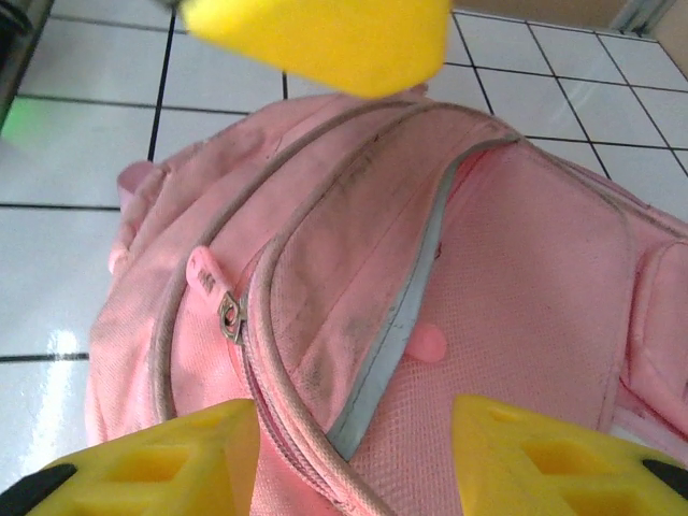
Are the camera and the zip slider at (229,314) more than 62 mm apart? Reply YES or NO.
YES.
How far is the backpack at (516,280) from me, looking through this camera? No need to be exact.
Roughly 190 mm.
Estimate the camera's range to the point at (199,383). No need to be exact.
Roughly 132 mm.
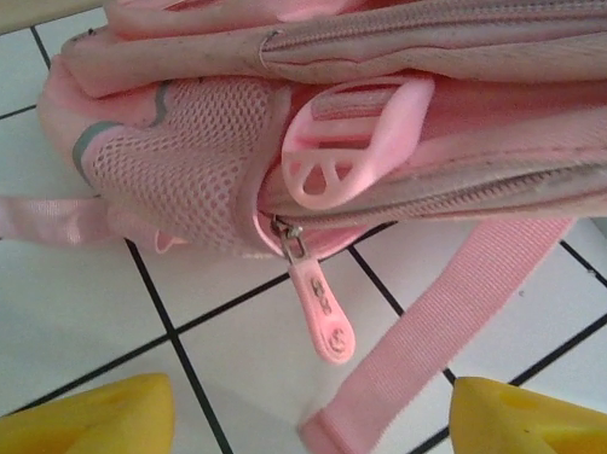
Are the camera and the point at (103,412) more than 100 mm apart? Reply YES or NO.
NO.
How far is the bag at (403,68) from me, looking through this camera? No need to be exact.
Roughly 113 mm.
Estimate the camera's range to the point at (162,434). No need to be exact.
Roughly 88 mm.
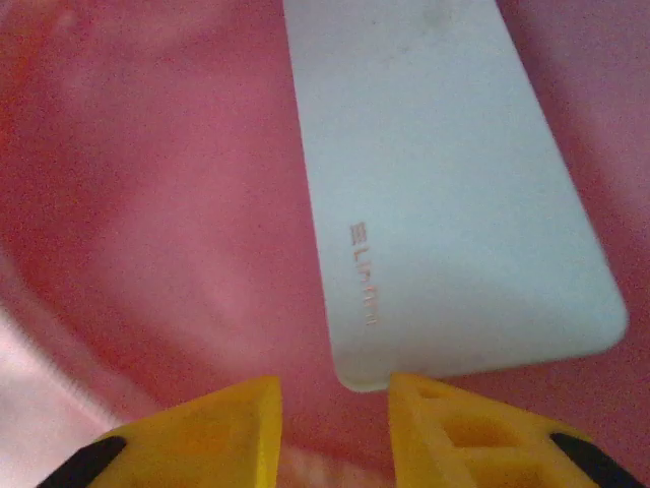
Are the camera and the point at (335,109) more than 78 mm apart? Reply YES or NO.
YES.
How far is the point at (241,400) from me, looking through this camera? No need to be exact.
Roughly 78 mm.
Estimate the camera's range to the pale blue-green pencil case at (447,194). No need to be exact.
Roughly 102 mm.
